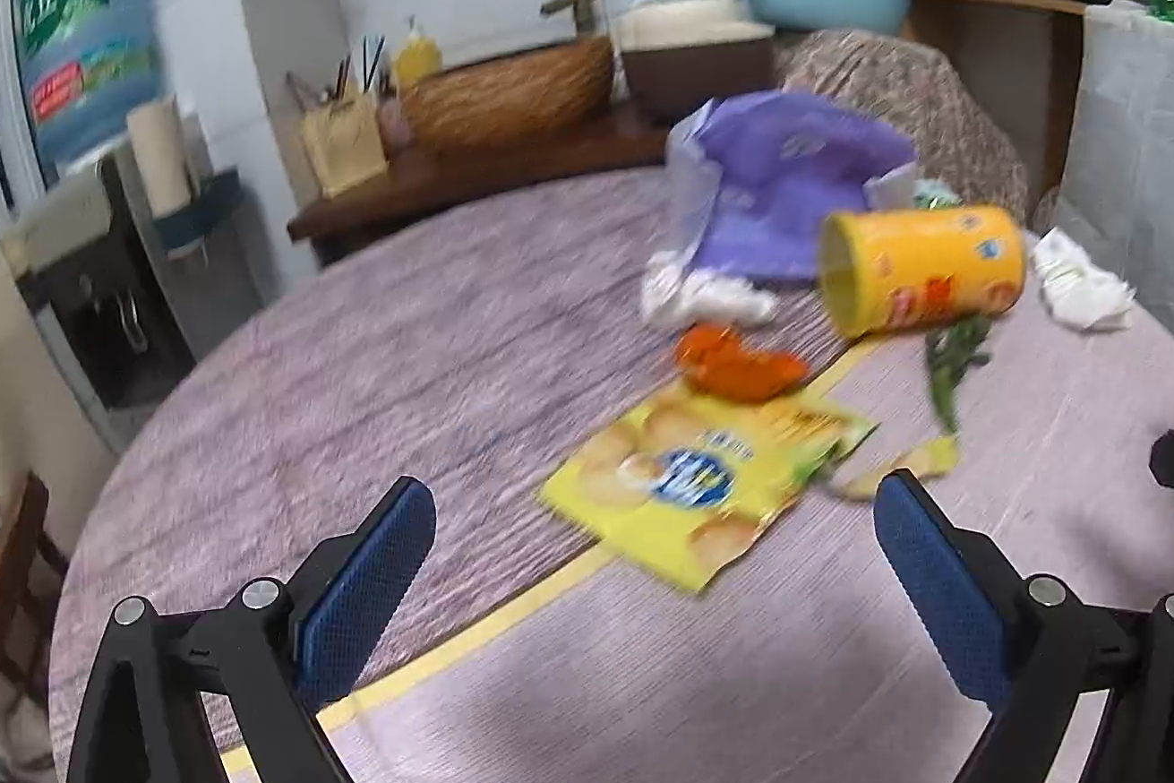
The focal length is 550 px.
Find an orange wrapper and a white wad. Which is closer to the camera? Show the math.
Orange wrapper: at (737, 366), depth ≈ 25.5 cm
White wad: at (706, 294), depth ≈ 30.3 cm
Compare the depths: 25.5 < 30.3
Closer to the camera: orange wrapper
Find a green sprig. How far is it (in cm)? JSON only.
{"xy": [953, 362], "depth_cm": 26.5}
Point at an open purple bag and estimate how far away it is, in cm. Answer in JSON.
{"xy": [778, 177], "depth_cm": 31.4}
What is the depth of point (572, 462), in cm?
24.1
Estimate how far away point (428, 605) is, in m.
0.19
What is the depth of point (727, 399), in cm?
26.7
